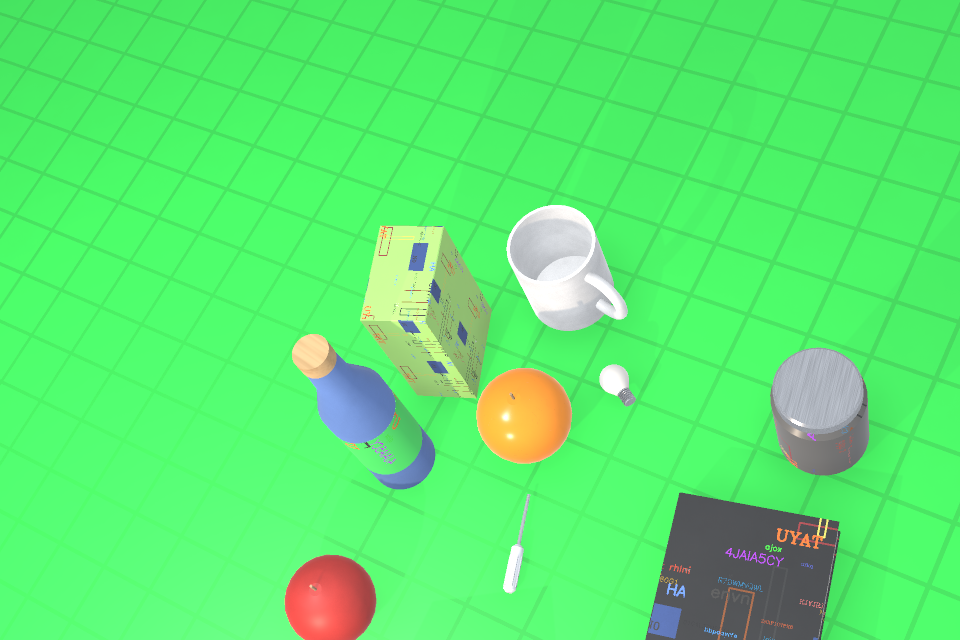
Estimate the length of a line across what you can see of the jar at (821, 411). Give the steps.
Actual size ≈ 7.2 cm
Edges: (772, 411), (867, 411)
Apparent size = 867 - 772 = 95 px
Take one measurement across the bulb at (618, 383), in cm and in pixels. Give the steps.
Actual size ≈ 3.9 cm
Edges: (604, 369), (635, 400)
Apparent size = √((635 - 604)² + (400 - 369)²) = 44 px
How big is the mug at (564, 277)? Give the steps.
Actual size ≈ 11.8 cm
Edges: (535, 209), (586, 326)
Apparent size = √((586 - 535)² + (326 - 209)²) = 128 px
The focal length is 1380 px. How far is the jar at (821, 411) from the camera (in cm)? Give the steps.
Distance from the camera = focal length × actual size / apparent size = 1380 × 7.2 / 95 = 104.6 cm
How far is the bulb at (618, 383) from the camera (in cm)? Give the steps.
Distance from the camera = focal length × actual size / apparent size = 1380 × 3.9 / 44 = 122.3 cm
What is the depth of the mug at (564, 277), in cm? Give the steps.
Distance from the camera = focal length × actual size / apparent size = 1380 × 11.8 / 128 = 127.2 cm
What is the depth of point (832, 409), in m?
1.053
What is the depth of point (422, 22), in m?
1.469
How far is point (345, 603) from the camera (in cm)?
113.2
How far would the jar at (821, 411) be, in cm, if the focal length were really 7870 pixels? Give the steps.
Distance from the camera = focal length × actual size / apparent size = 7870 × 7.2 / 95 = 596.5 cm
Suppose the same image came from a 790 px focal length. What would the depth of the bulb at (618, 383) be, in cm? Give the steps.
Distance from the camera = focal length × actual size / apparent size = 790 × 3.9 / 44 = 70.0 cm
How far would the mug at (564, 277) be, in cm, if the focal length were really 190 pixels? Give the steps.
Distance from the camera = focal length × actual size / apparent size = 190 × 11.8 / 128 = 17.5 cm
